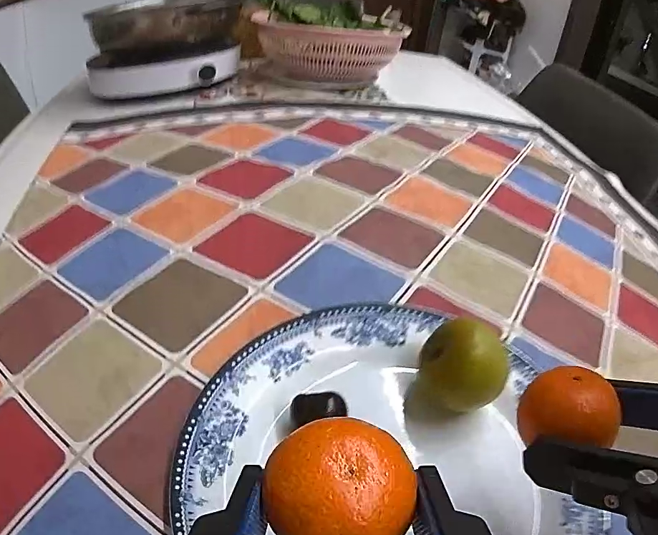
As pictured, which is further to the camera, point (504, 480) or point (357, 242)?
point (357, 242)

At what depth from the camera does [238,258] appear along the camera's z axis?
311 millimetres

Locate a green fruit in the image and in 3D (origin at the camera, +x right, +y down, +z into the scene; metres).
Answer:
(464, 364), at (0.065, 0.045, 0.200)

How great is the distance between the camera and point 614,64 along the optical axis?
1727 millimetres

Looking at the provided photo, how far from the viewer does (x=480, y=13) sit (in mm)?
1696

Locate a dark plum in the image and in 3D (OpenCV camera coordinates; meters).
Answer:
(319,406), at (-0.004, 0.064, 0.195)

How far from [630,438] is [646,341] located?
11.3cm

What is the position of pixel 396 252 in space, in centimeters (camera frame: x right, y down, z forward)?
(5.1, -1.2, 33.4)

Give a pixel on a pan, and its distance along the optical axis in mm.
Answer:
(159, 23), 518 mm

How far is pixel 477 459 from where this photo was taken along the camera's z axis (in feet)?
0.659

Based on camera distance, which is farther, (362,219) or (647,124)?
(647,124)

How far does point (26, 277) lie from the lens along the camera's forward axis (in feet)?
0.928

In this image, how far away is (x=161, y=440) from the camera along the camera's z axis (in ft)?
0.647

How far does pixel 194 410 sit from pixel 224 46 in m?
0.589

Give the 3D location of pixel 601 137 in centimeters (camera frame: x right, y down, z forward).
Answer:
(46.5, -25.4, 64.5)

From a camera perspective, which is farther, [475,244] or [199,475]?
[475,244]

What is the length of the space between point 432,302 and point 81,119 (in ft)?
1.782

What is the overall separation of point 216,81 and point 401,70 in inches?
15.79

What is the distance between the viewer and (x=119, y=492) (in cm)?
17.2

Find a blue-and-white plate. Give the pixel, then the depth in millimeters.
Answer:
(230, 402), 206 millimeters

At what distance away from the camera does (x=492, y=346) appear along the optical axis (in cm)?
20.5
